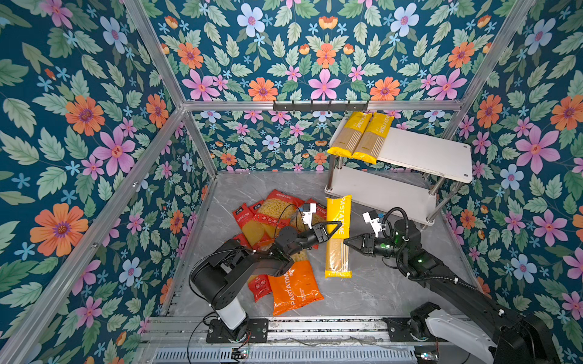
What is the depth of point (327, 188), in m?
1.069
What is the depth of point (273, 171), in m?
1.270
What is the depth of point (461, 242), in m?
1.002
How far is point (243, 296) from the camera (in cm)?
83.7
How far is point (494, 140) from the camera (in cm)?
81.9
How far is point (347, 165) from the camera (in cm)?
122.9
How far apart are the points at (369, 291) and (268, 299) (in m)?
0.378
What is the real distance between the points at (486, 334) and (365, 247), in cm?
32.7
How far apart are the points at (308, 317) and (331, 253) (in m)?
0.257
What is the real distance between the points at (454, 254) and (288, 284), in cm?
70.7
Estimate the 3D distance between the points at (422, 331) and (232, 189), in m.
1.005
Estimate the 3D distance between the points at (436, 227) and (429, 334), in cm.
49.9
